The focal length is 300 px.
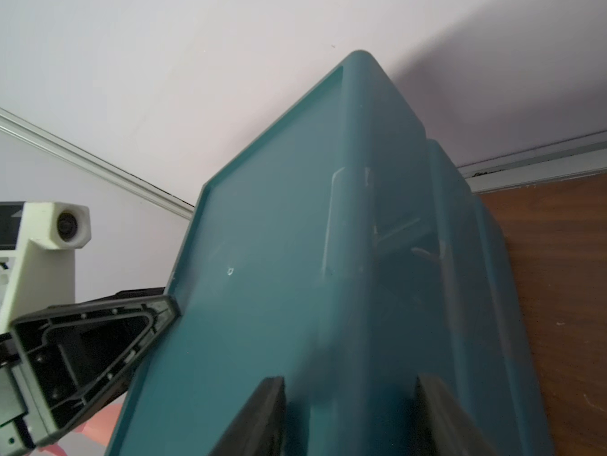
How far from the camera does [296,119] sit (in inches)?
7.61

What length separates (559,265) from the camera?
236 millimetres

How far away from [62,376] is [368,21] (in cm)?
30.2

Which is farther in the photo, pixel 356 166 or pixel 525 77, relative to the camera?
pixel 525 77

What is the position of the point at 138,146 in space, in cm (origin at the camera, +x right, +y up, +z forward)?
(-30.1, 14.2, 59.5)

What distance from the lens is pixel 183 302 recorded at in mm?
210

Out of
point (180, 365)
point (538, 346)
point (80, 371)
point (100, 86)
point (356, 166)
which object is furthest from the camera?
point (100, 86)

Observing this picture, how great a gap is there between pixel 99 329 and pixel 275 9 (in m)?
0.259

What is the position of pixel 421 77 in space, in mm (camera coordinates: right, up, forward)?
(105, 124, 256)

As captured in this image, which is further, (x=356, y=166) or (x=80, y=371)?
(x=80, y=371)

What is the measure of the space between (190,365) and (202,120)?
356 mm

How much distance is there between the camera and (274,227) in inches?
6.28

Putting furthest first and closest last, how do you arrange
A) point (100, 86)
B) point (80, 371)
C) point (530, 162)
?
point (100, 86) > point (530, 162) > point (80, 371)

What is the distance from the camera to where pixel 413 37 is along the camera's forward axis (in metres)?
0.229

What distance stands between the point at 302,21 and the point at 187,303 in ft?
0.739

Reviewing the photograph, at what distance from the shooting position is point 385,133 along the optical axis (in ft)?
0.460

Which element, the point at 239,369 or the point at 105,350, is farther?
the point at 105,350

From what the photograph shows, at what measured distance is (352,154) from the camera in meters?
0.122

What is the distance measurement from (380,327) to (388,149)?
0.078m

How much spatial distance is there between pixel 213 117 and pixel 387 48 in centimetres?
26.5

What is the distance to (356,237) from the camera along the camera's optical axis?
102 millimetres

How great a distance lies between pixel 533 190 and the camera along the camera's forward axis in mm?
276

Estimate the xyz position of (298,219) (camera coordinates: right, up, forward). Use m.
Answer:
(-0.001, 0.004, 0.143)
